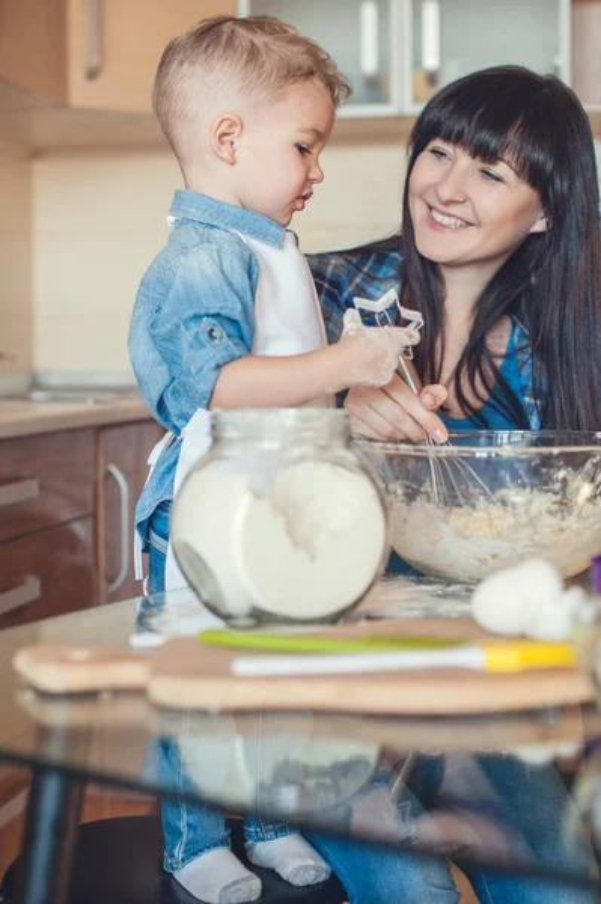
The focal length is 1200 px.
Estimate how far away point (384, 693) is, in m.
0.65
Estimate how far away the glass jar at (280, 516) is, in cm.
74.1
